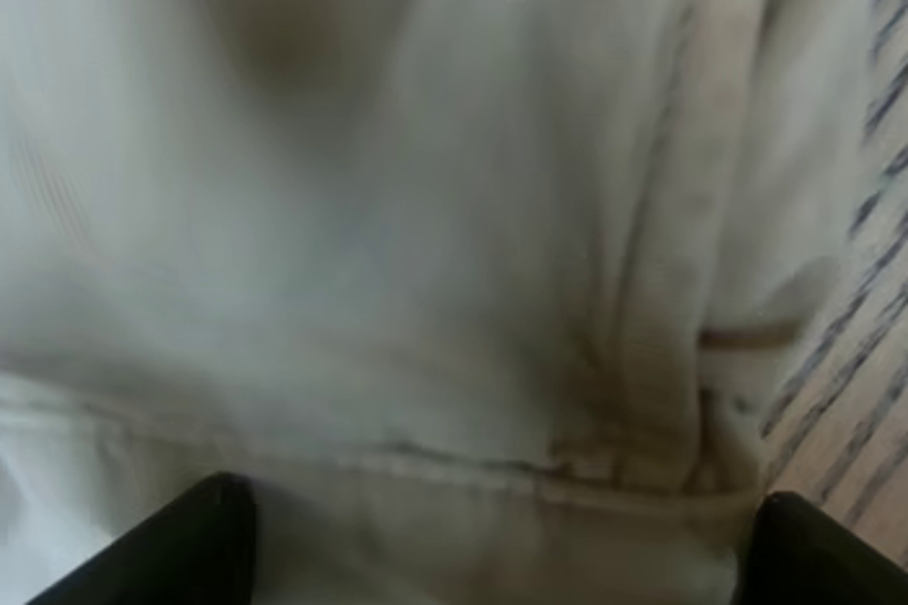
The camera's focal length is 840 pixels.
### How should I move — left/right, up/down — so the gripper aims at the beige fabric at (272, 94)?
Slide 2.2 cm to the left and 4.8 cm up.

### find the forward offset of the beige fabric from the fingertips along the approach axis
About 0.9 cm.

